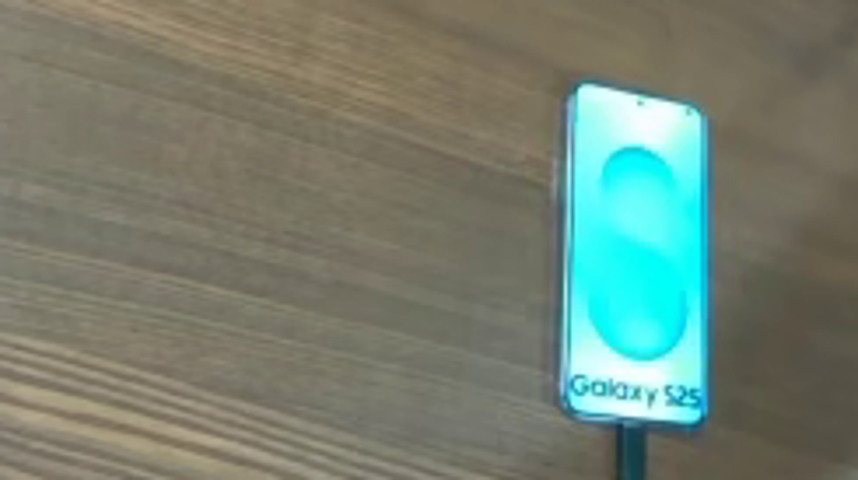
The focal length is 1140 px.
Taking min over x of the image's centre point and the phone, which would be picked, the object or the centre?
the centre
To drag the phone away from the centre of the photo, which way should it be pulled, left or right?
right
